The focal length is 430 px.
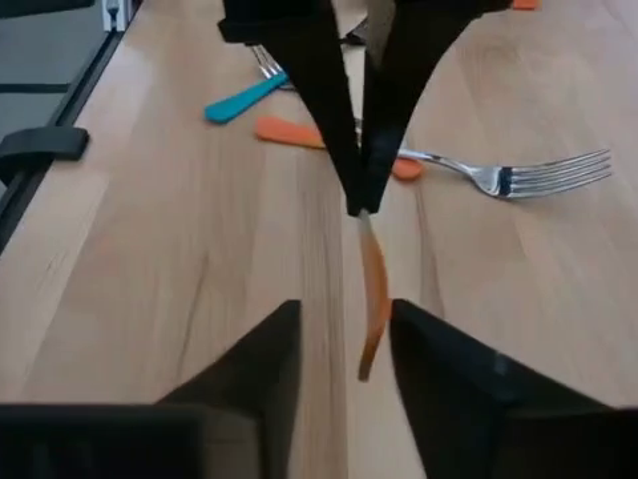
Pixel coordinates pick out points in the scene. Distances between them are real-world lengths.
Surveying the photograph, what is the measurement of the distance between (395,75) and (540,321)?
0.456ft

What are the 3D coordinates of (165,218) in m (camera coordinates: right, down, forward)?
(-0.088, -0.012, 0.246)

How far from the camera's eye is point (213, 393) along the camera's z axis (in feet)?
0.200

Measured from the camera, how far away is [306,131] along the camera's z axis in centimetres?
28.7

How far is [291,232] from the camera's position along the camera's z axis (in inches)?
9.35

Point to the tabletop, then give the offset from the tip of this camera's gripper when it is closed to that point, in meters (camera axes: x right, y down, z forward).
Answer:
(487, 253), offset (0.079, -0.012, 0.117)

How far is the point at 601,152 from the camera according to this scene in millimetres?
269

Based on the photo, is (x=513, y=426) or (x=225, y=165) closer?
(x=513, y=426)

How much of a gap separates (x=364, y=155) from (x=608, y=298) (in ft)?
0.481

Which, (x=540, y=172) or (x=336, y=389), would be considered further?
(x=540, y=172)

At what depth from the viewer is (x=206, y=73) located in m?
0.336

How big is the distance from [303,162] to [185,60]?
0.524ft

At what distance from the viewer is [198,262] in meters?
0.226

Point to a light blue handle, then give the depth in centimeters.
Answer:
(245,97), 31.1 centimeters

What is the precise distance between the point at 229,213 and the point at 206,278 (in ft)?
0.146

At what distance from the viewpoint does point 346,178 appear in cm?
15.2

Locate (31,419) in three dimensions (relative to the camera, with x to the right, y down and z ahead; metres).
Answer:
(-0.024, 0.015, 0.035)

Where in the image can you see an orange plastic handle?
(371,300)

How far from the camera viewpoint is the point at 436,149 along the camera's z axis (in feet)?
0.905

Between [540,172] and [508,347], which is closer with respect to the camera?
[508,347]
